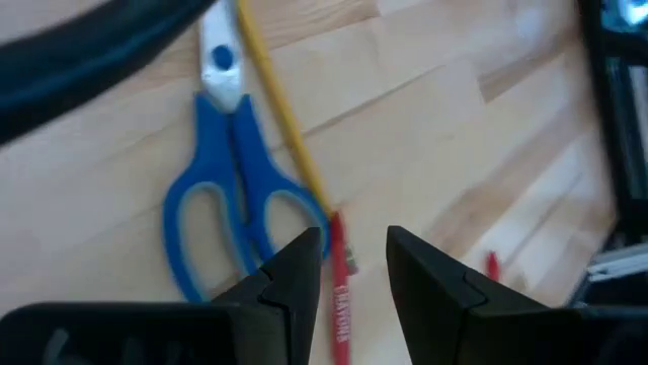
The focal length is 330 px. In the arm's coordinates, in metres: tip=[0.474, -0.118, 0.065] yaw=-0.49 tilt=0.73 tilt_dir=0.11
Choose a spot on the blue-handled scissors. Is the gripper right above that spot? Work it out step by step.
Blue-handled scissors: at (232, 193)
Spot straight below the gripper: (271, 229)
Offset right in the picture ≈ -0.019 m
Offset up in the picture ≈ 0.017 m
Picture right, in the arm's axes = (cos(yaw), sin(yaw)) = (cos(-0.49), sin(-0.49)) = (0.882, -0.471)
Picture up, in the arm's axes = (-sin(yaw), cos(yaw)) = (0.471, 0.882)
Move = offset right · picture right + offset up · picture up = -0.019 · (0.882, -0.471) + 0.017 · (0.471, 0.882) = (-0.009, 0.024) m
New position = tip + move = (0.474, -0.118) + (-0.009, 0.024) = (0.465, -0.094) m
Distance to move = √((-0.009)² + 0.024²) = 0.026 m
Lined up (within 0.02 m)? 0.026 ≥ 0.02, so no
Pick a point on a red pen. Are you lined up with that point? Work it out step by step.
Red pen: at (340, 287)
Spot straight below the gripper: (271, 229)
Offset right in the picture ≈ 0.043 m
Offset up in the picture ≈ -0.035 m
Picture right, in the arm's axes = (cos(yaw), sin(yaw)) = (cos(-0.49), sin(-0.49)) = (0.882, -0.471)
Picture up, in the arm's axes = (-sin(yaw), cos(yaw)) = (0.471, 0.882)
Move = offset right · picture right + offset up · picture up = 0.043 · (0.882, -0.471) + (-0.035) · (0.471, 0.882) = (0.021, -0.051) m
New position = tip + move = (0.474, -0.118) + (0.021, -0.051) = (0.495, -0.169) m
Distance to move = √(0.021² + (-0.051)²) = 0.055 m
Lined up (within 0.02 m)? 0.055 ≥ 0.02, so no
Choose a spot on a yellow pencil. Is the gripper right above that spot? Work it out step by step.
Yellow pencil: at (281, 120)
Spot straight below the gripper: (271, 229)
Offset right in the picture ≈ 0.006 m
Offset up in the picture ≈ 0.054 m
Picture right, in the arm's axes = (cos(yaw), sin(yaw)) = (cos(-0.49), sin(-0.49)) = (0.882, -0.471)
Picture up, in the arm's axes = (-sin(yaw), cos(yaw)) = (0.471, 0.882)
Move = offset right · picture right + offset up · picture up = 0.006 · (0.882, -0.471) + 0.054 · (0.471, 0.882) = (0.031, 0.045) m
New position = tip + move = (0.474, -0.118) + (0.031, 0.045) = (0.505, -0.073) m
Distance to move = √(0.031² + 0.045²) = 0.055 m
Lined up (within 0.02 m)? 0.055 ≥ 0.02, so no
